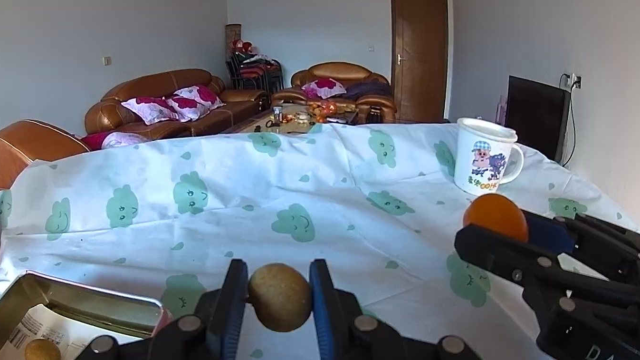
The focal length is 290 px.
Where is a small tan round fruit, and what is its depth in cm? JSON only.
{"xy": [279, 291], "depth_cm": 10.0}
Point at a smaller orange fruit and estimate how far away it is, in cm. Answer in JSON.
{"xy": [493, 211], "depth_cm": 11.4}
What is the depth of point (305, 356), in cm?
16.6
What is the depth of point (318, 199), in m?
0.336
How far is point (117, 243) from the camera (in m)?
0.279
